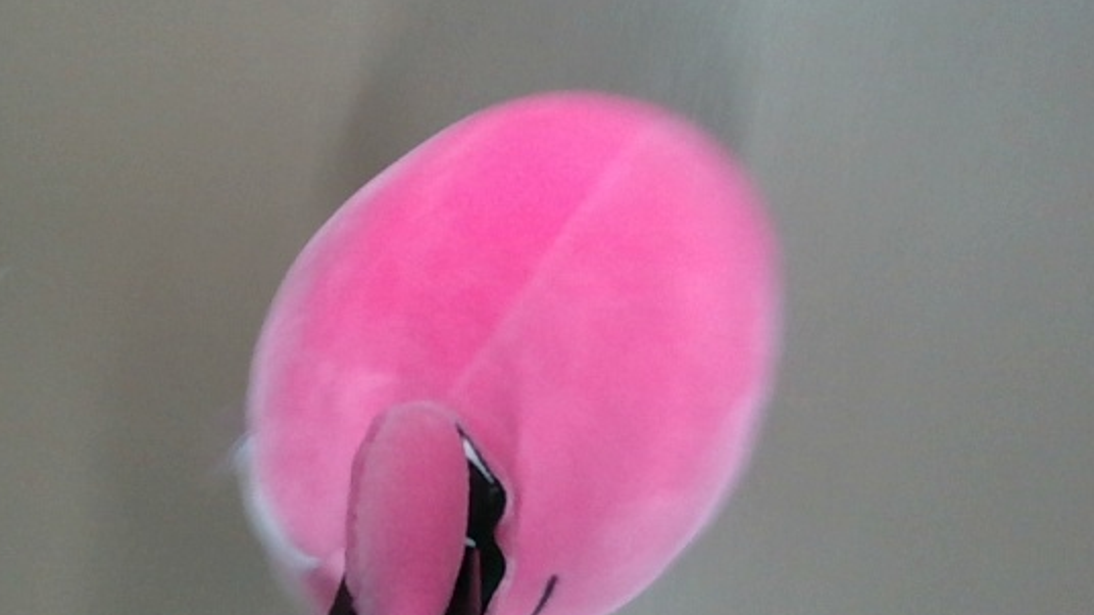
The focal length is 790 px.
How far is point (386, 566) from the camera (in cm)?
12.6
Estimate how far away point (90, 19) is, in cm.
35.0
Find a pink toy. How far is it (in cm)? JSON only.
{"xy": [545, 287], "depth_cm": 16.8}
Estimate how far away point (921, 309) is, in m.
0.310
